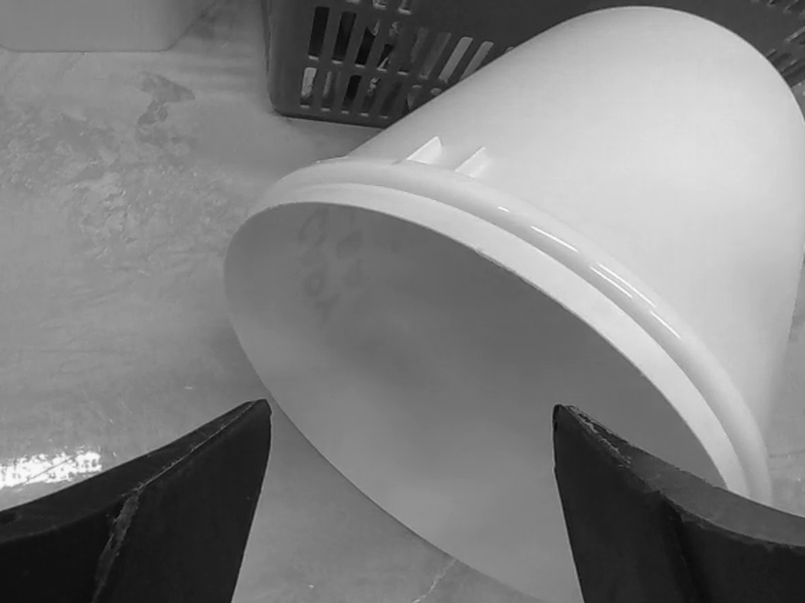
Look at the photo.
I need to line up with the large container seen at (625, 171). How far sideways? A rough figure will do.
Right: 0.07 m
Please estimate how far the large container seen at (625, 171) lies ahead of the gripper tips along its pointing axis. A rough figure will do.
0.06 m
